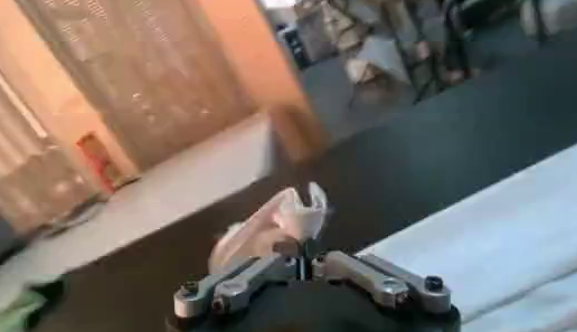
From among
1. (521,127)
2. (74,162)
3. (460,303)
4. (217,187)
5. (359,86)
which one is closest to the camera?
(460,303)

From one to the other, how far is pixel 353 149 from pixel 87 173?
51.58 inches

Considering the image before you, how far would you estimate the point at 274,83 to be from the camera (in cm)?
113.2

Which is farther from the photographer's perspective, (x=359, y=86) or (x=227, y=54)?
(x=359, y=86)

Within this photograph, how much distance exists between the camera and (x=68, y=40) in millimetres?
1276

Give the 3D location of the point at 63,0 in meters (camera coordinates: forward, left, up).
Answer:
(1.236, 0.776, 0.570)

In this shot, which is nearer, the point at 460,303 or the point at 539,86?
the point at 460,303

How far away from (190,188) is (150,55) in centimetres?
68.2

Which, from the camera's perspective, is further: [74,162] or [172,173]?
[74,162]

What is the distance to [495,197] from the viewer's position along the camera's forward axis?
13.72 inches

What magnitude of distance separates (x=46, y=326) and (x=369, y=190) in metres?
0.566

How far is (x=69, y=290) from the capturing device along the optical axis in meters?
0.682

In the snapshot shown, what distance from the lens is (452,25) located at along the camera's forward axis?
221.2 centimetres

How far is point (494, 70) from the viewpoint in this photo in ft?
1.882

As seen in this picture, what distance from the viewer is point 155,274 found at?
1.863 ft

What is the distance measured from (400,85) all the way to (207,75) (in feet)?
8.080

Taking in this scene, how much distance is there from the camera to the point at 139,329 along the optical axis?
0.462 meters

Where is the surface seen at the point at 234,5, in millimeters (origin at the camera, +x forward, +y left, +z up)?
(1025, 153, 454)

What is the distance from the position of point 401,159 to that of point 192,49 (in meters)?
1.039

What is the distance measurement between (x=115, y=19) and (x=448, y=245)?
1.329 meters

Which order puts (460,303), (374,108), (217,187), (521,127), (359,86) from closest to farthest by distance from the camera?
(460,303), (521,127), (217,187), (374,108), (359,86)

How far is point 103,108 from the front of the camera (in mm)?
1366

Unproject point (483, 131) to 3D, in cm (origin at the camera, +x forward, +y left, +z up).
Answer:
(45.0, -23.7, 4.2)
